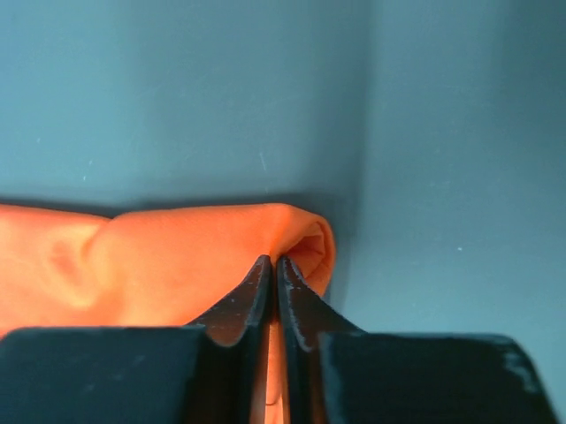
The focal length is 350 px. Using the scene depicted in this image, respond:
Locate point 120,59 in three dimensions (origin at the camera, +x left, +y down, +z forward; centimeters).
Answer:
(6.9, -6.6, 14.5)

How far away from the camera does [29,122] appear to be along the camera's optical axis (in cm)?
16.9

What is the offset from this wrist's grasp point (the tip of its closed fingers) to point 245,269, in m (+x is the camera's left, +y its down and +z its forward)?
(0.013, 0.005, 0.007)

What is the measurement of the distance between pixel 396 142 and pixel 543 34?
5.5cm

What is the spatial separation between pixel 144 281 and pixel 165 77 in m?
0.097

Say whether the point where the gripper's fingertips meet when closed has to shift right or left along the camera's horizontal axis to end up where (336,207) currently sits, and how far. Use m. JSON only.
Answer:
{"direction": "right", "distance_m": 0.027}

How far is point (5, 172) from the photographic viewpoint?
187mm

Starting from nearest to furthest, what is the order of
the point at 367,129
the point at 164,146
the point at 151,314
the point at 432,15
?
the point at 432,15 → the point at 367,129 → the point at 164,146 → the point at 151,314

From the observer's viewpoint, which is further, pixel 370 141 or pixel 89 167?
pixel 89 167

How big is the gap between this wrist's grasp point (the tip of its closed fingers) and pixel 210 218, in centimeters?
3.5

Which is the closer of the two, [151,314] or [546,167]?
[546,167]

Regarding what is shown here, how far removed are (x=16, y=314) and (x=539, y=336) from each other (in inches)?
10.95

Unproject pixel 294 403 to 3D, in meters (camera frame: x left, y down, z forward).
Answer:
(-0.002, 0.033, 0.061)

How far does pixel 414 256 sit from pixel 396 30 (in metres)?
0.091

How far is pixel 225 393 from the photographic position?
0.134 ft

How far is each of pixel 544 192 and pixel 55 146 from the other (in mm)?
219

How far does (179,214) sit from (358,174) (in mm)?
82

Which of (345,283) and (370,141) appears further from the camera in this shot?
(345,283)

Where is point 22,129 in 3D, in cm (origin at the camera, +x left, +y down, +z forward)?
(13.1, -4.3, 17.2)

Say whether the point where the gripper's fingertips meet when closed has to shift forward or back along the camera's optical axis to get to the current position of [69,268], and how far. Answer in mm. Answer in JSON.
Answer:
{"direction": "forward", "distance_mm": 32}

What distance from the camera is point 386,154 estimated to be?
0.450 feet

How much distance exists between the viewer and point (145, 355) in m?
0.032

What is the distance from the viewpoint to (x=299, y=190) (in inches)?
5.99

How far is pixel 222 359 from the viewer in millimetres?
38

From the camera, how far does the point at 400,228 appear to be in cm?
14.9

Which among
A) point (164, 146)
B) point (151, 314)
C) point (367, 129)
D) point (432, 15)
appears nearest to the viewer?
point (432, 15)

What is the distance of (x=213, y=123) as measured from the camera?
14.8cm
